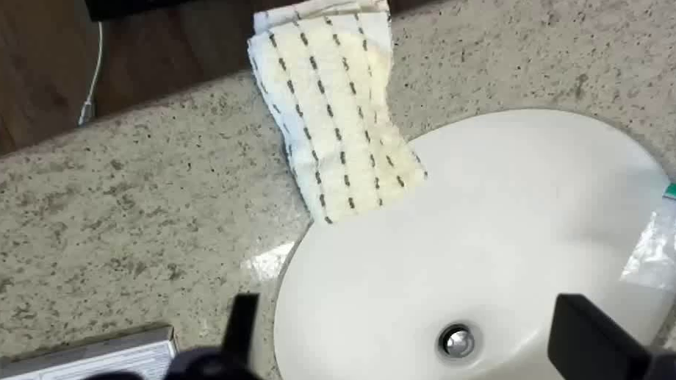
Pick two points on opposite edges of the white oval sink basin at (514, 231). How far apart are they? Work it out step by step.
Physical size ≈ 33.5 cm
Edges: (282, 281), (623, 264)
Size in pixels = √((623 - 282)² + (281 - 264)²) = 341 px
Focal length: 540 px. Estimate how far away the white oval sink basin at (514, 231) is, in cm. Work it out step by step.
Distance = focal length × physical size / size in pixels = 540 × 33.5 / 341 = 53.0 cm
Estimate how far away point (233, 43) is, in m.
1.236
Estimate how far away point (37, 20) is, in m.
1.179
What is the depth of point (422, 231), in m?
0.486
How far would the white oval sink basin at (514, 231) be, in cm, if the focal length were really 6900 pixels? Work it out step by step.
Distance = focal length × physical size / size in pixels = 6900 × 33.5 / 341 = 677.9 cm
